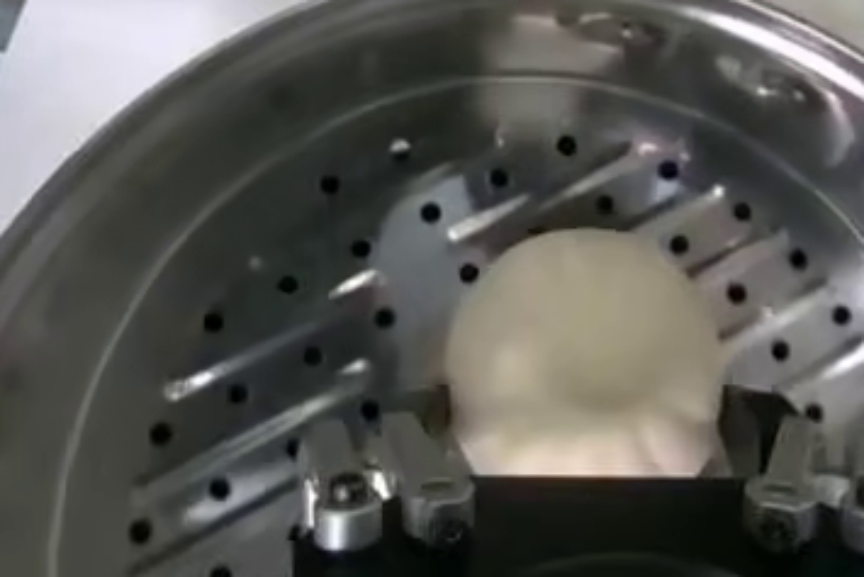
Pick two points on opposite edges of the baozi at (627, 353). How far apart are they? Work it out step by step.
True size ≈ 8.1 cm
Edge pixels: (446, 353), (726, 353)
Apparent size = 726 - 446 = 280 px
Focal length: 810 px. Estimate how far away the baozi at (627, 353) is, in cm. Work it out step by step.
Depth = focal length × true size / apparent size = 810 × 8.1 / 280 = 23.4 cm
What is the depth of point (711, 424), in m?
0.23
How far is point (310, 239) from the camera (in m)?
0.26
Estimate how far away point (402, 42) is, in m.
0.22
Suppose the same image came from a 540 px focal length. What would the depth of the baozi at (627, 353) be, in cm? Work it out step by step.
Depth = focal length × true size / apparent size = 540 × 8.1 / 280 = 15.6 cm
